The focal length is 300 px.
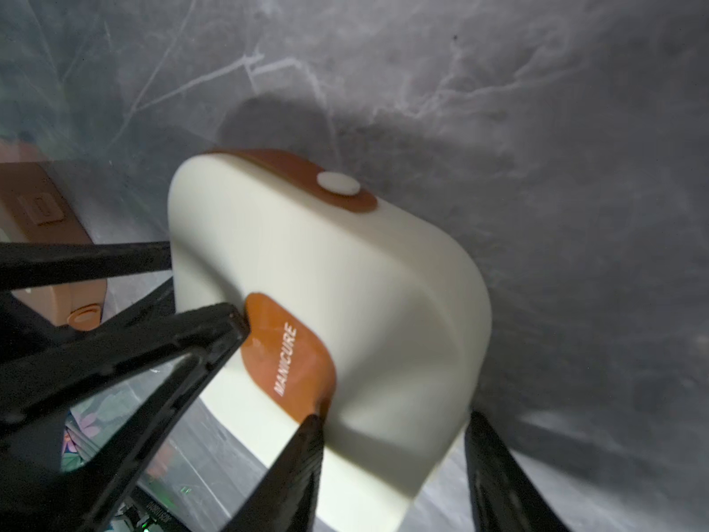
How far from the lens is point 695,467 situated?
0.210ft

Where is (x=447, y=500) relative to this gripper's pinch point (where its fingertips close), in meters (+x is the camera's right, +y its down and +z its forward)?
(0.026, 0.033, 0.015)

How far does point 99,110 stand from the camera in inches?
6.35

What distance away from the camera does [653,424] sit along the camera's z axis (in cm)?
6.6

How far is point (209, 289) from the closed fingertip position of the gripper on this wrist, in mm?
74

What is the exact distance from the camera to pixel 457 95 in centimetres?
6.9

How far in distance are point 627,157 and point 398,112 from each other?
52 millimetres

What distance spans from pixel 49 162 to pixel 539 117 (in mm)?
293

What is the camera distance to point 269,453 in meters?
0.120

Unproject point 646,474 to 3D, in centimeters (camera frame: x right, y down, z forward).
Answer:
(7.4, 5.0, 7.0)

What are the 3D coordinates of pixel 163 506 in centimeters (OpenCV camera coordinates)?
(-20.3, 24.0, 34.3)

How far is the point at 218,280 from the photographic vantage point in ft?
0.342

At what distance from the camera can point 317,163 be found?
97 millimetres

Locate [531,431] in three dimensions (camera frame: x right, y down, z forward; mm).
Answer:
(52, 45, 84)

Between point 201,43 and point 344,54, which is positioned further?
point 201,43

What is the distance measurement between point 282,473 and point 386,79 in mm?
95

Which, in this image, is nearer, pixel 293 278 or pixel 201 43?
pixel 293 278

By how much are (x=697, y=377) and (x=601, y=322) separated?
2.1cm

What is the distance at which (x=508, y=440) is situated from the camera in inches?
3.50

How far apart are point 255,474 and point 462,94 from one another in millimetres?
222

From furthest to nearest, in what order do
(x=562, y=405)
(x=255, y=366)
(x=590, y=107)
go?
(x=255, y=366), (x=562, y=405), (x=590, y=107)

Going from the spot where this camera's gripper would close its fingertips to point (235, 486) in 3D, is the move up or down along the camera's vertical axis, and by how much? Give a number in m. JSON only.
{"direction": "down", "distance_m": 0.094}

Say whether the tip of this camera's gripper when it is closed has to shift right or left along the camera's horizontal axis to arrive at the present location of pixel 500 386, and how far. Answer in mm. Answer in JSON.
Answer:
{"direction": "right", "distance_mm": 34}

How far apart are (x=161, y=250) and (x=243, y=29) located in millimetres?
80

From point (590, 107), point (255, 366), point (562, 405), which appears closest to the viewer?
point (590, 107)

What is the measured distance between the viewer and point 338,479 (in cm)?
9.8

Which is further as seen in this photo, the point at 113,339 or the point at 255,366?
the point at 255,366
